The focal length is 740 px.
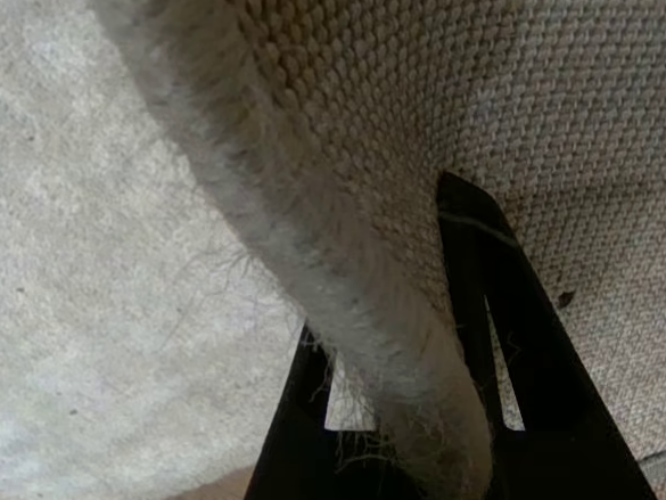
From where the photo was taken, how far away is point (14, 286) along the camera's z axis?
1.346ft

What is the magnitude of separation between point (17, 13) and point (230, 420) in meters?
0.309

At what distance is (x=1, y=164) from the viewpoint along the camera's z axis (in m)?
0.345

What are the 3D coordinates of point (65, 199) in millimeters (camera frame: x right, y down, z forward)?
(-127, -24, 359)

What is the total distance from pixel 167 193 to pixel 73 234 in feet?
0.197

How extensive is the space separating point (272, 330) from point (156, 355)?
0.253 feet

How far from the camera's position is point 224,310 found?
1.378ft

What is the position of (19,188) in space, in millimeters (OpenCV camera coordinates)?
(-147, -29, 356)

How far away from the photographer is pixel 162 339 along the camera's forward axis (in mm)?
442

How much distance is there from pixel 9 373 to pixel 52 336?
0.057 m

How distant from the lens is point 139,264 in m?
0.393

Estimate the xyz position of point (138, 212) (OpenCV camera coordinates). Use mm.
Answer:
(-94, -18, 364)

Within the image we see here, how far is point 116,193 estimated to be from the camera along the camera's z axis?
14.00 inches

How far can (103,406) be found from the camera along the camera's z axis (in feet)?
1.644

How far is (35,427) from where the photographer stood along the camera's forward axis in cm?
52.8

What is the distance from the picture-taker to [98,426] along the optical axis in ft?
1.714
